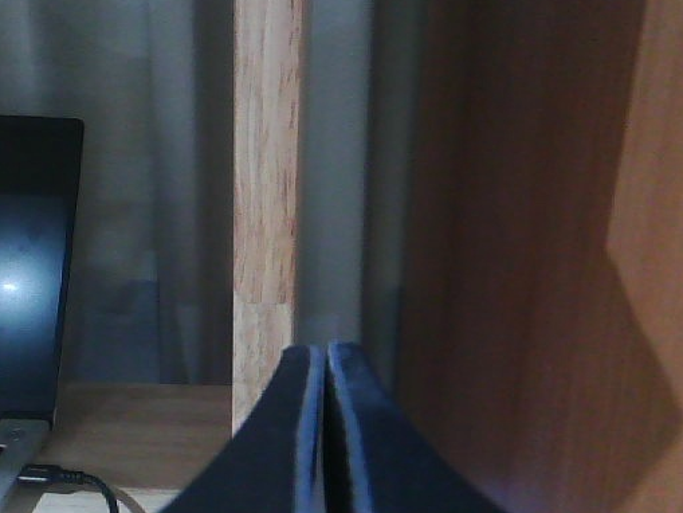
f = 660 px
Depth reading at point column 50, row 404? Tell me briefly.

It's about 17.9 inches away.

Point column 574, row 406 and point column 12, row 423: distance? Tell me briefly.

Straight line: 13.8 inches.

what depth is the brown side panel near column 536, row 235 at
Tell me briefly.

Maybe 16.1 inches.

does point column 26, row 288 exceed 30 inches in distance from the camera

No.

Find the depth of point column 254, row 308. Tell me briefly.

I'd estimate 9.3 inches.

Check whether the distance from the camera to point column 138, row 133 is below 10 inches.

No.

